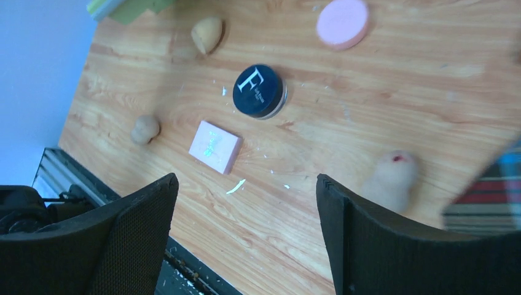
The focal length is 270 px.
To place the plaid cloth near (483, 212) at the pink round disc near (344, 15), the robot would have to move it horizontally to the left in the image.
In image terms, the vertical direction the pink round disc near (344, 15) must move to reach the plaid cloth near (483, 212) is down.
